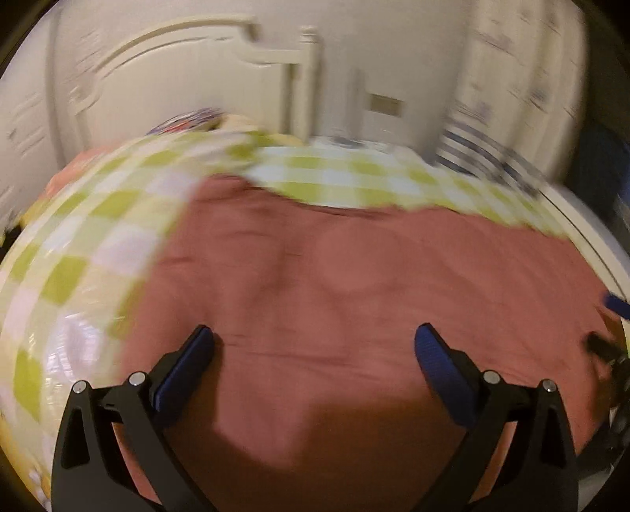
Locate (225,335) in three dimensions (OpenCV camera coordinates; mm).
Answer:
(-39, 34, 97)

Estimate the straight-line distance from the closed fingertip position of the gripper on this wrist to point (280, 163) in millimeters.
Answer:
331

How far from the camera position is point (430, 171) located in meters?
0.448

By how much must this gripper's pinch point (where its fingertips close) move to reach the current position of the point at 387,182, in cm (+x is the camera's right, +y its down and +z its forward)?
(11.8, -15.7, 23.9)

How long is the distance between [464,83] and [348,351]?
1136 mm

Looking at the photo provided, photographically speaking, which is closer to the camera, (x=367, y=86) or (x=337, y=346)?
(x=337, y=346)

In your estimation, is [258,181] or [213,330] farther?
[258,181]

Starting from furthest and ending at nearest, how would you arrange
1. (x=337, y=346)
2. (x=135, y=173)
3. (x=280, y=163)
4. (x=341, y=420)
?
1. (x=280, y=163)
2. (x=135, y=173)
3. (x=337, y=346)
4. (x=341, y=420)

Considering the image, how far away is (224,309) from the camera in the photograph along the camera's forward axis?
0.105m

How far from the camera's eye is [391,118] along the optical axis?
1.006m

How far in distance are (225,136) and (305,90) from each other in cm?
72.7

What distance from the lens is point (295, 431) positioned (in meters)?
0.069

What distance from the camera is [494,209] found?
365 millimetres

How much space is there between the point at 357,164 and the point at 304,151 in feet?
0.351

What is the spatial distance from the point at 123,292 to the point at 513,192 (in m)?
0.794

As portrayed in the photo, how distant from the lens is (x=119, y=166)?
26.3 cm

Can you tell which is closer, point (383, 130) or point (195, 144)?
point (195, 144)

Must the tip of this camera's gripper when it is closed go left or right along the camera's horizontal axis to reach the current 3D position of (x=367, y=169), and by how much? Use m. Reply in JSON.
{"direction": "right", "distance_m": 0.092}

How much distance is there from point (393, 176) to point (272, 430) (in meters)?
0.413

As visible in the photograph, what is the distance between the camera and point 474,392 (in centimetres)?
5.5

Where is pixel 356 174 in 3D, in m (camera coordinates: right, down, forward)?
(0.067, -0.138, 0.381)

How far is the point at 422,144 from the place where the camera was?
42.59 inches

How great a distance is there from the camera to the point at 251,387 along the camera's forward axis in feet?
0.267

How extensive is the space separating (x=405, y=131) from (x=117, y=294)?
1277 millimetres

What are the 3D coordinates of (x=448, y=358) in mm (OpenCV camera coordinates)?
(47, 36, 72)

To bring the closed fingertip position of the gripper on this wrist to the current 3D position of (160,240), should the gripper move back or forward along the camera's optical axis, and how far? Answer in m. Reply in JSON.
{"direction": "forward", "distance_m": 0.062}

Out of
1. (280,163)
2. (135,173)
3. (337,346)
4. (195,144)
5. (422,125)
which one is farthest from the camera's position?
(422,125)
